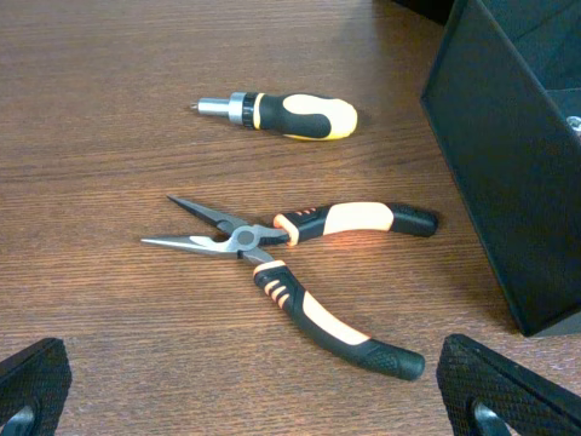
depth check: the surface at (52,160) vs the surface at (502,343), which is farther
The surface at (52,160)
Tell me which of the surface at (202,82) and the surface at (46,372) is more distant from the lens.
The surface at (202,82)
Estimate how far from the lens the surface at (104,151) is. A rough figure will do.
27 centimetres
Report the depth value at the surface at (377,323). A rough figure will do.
21 centimetres
